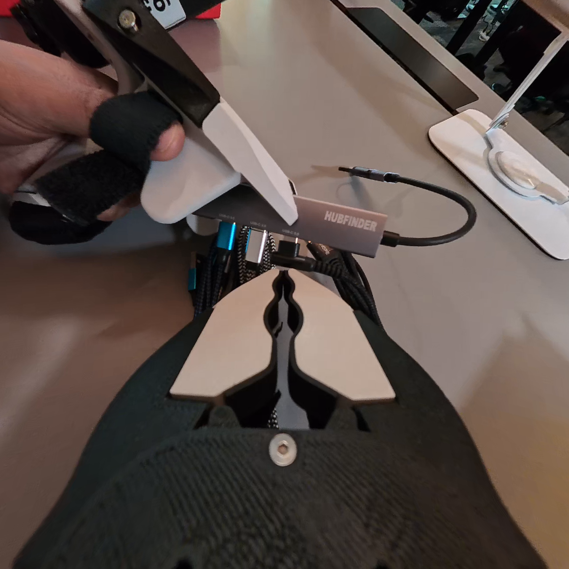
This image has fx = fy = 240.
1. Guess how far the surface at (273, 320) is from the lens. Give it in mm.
104mm.
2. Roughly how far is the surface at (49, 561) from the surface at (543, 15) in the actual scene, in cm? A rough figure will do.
41cm.
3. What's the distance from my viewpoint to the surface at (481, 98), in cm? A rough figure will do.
40cm.
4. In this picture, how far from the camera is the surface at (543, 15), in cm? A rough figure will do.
20cm.
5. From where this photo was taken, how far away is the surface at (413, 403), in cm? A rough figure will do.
6cm.
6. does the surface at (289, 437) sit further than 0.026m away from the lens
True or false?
True.
